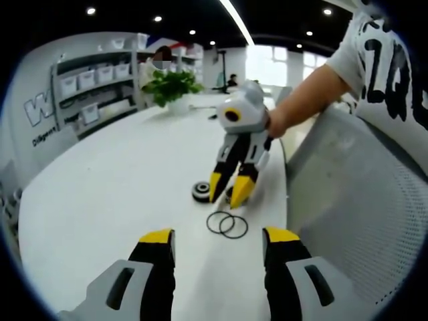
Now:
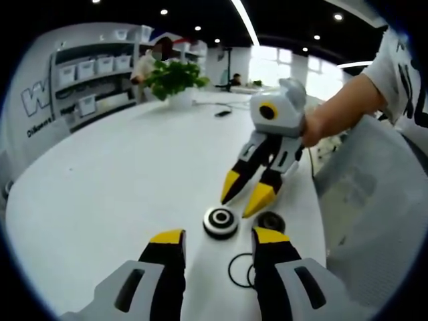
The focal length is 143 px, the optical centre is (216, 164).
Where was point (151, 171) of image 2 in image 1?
[156, 164]
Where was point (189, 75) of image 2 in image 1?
[185, 84]
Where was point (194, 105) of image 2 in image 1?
[192, 109]
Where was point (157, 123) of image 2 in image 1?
[159, 128]
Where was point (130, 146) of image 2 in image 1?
[138, 148]
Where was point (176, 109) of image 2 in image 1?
[175, 114]
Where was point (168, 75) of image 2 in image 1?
[166, 85]
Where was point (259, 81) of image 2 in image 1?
[256, 81]
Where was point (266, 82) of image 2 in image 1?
[262, 81]
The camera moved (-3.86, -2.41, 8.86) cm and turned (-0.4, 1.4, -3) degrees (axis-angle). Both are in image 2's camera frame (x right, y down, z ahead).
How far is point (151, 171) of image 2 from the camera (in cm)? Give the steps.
Same point in image 1: (156, 164)
Lens distortion: too large to triangulate
Depth by eye ≈ 26.6 cm
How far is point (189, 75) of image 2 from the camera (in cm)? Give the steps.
Same point in image 1: (185, 84)
Lens distortion: too large to triangulate
Depth by eye ≈ 61.5 cm
